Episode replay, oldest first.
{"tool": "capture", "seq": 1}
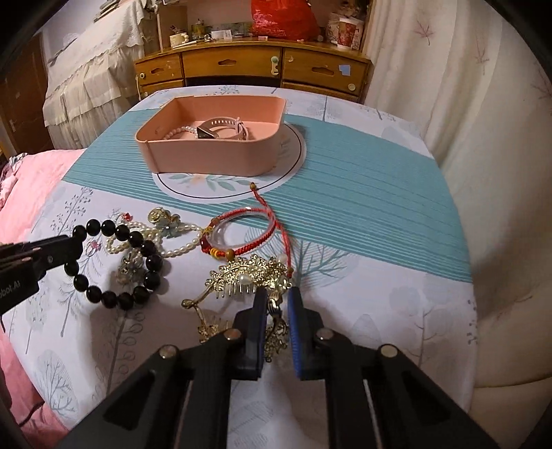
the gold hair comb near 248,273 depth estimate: 13.6 centimeters.
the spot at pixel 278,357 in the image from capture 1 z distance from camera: 13.3 centimeters.
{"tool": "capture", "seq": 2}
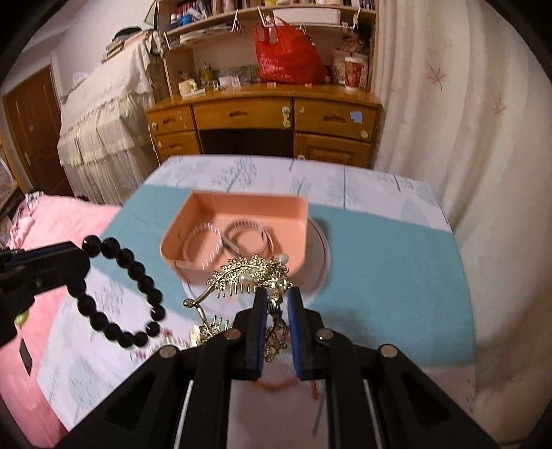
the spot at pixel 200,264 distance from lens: 27.2 centimeters.
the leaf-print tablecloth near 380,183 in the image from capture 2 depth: 37.9 centimeters.
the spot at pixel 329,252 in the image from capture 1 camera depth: 17.9 centimeters.
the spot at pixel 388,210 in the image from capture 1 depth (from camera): 20.9 centimeters.
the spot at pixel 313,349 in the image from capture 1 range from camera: 7.1 centimeters.
